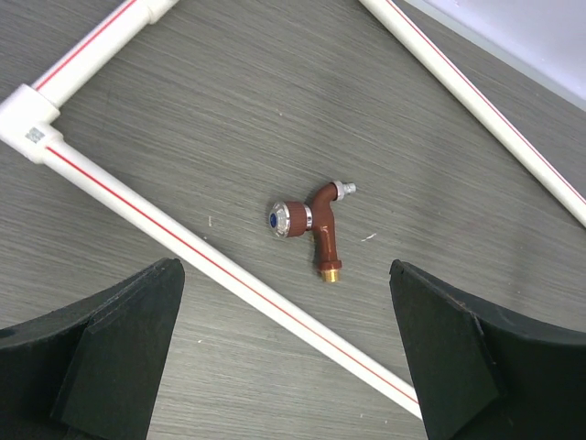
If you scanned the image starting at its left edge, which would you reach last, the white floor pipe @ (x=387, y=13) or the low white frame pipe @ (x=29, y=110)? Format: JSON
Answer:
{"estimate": "the white floor pipe"}
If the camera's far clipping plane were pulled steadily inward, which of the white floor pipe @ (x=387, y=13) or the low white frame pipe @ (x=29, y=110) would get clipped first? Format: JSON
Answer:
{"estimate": "the white floor pipe"}
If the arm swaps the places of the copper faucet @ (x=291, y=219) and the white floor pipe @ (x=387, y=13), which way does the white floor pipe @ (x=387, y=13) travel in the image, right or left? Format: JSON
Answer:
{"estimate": "left"}
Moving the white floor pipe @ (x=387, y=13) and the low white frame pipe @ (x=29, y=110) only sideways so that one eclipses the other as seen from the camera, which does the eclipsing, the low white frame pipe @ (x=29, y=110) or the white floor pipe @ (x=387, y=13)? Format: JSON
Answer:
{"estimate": "the low white frame pipe"}
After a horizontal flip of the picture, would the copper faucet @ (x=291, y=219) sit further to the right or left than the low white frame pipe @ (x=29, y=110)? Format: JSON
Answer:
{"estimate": "left"}
